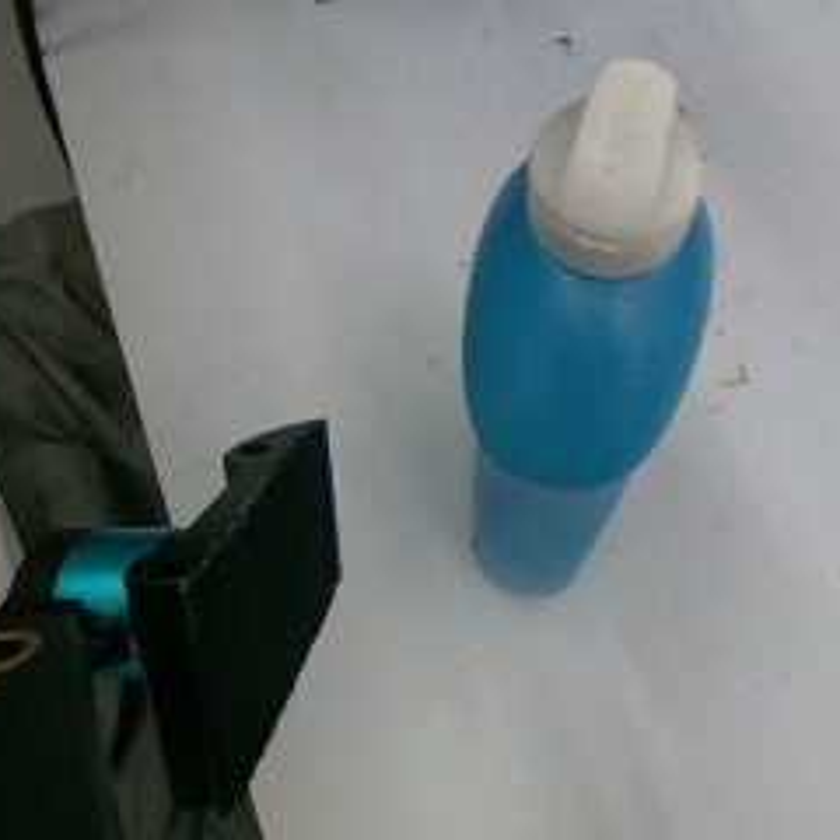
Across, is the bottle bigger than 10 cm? no
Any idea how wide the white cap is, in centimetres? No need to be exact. Just about 3 cm.
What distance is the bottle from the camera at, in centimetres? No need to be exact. Estimated at 14 cm.
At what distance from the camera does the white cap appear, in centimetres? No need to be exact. It's roughly 13 cm from the lens.
